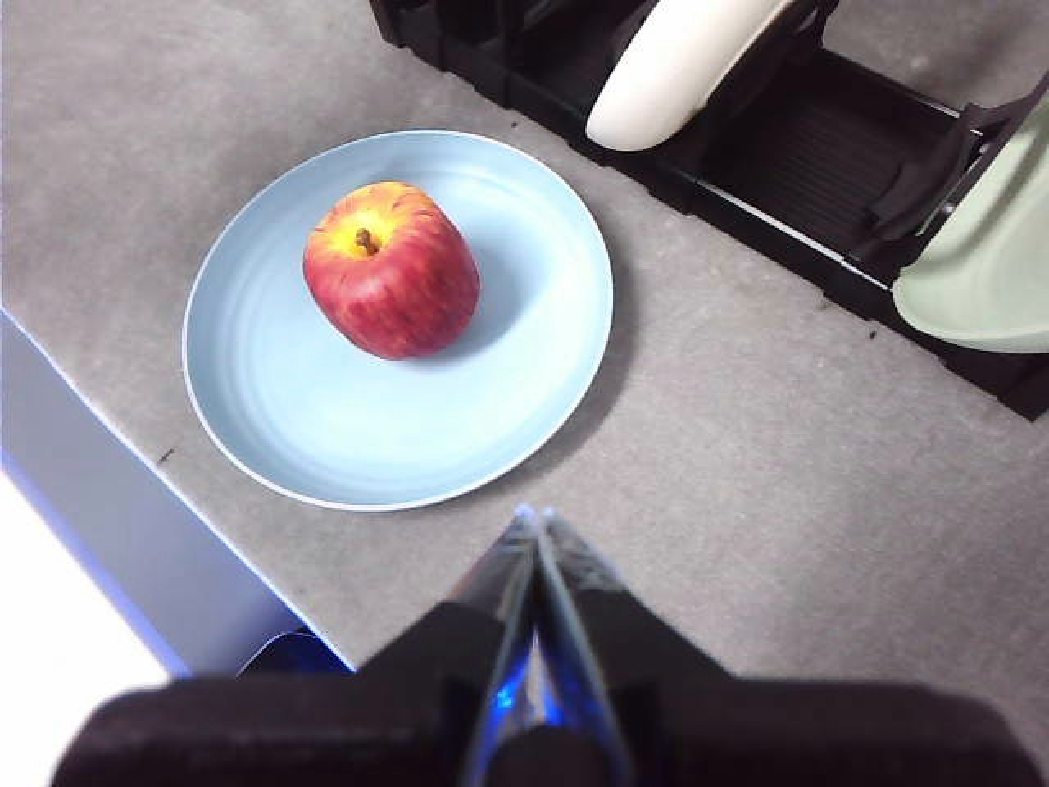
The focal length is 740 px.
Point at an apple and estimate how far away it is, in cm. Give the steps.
Pixel: (390, 271)
Endpoints: (335, 203), (450, 342)
Apparent size = √((450 − 335)² + (342 − 203)²) = 180 px
Physical size ≈ 7.6 cm
Distance from the camera = focal length × physical size ÷ apparent size = 740 × 7.6 ÷ 180 = 31.2 cm
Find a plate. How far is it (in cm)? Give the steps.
Pixel: (385, 430)
Endpoints: (197, 409), (599, 231)
Apparent size = √((599 − 197)² + (409 − 231)²) = 440 px
Physical size ≈ 20.0 cm
Distance from the camera = focal length × physical size ÷ apparent size = 740 × 20.0 ÷ 440 = 33.6 cm
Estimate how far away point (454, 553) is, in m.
0.316
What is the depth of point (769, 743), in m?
0.053
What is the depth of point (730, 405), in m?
0.331
